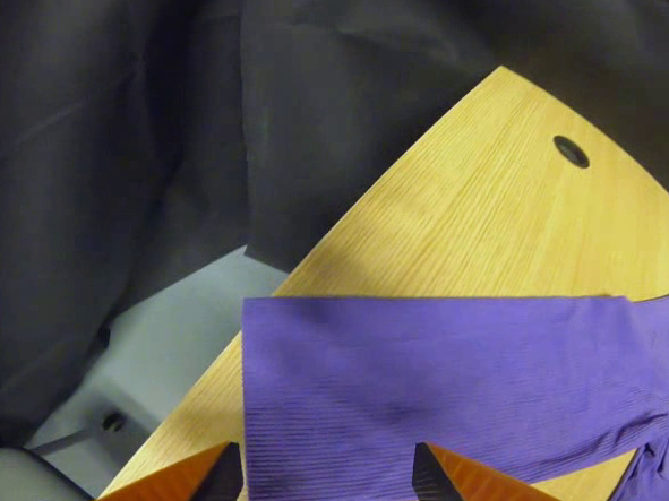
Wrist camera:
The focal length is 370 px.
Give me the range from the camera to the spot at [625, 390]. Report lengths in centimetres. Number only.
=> 21.4
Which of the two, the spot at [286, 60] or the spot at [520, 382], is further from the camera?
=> spot at [286, 60]
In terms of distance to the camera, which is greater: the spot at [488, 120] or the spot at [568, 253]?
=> spot at [488, 120]
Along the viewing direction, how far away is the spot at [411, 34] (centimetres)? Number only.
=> 50.9
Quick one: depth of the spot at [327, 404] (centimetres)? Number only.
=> 18.6
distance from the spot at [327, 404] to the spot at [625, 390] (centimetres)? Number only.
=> 26.1
